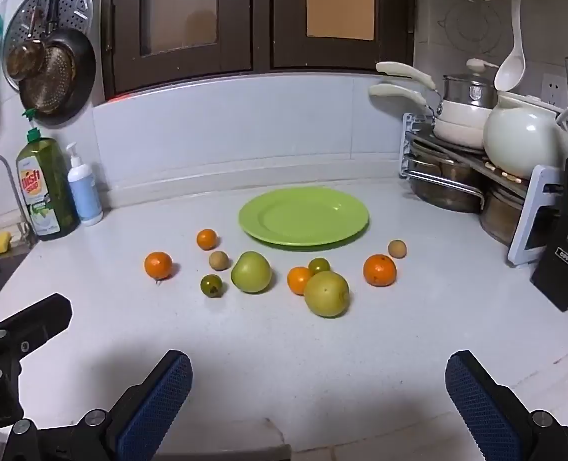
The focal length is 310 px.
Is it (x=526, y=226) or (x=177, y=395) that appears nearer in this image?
(x=177, y=395)

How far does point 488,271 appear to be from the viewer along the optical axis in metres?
0.387

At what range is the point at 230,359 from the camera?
29.0 cm

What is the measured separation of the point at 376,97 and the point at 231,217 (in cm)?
42.9

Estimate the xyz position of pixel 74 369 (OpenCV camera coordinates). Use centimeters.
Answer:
(-25.2, 15.2, 27.1)

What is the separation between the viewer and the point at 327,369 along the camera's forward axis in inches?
10.72

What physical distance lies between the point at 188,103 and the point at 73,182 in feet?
0.985

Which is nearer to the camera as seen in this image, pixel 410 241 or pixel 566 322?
pixel 566 322

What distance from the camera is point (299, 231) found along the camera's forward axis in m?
0.501

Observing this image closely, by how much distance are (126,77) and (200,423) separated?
2.397ft

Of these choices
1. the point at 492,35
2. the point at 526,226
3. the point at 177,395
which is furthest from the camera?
the point at 492,35

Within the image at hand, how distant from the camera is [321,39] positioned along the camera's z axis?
63.0 centimetres

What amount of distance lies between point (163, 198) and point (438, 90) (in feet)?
2.186

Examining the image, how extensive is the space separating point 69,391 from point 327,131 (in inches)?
26.89

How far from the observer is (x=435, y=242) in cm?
46.5

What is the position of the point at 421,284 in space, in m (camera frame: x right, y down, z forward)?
(0.182, 0.070, 0.376)

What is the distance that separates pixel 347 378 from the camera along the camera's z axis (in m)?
0.261

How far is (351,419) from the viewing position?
8.74 inches

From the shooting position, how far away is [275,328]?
1.075ft

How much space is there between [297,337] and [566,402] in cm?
31.4

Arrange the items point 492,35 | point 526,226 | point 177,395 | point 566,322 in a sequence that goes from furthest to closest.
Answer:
1. point 492,35
2. point 526,226
3. point 566,322
4. point 177,395

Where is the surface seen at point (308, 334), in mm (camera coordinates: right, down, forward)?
(26, 111, 316)
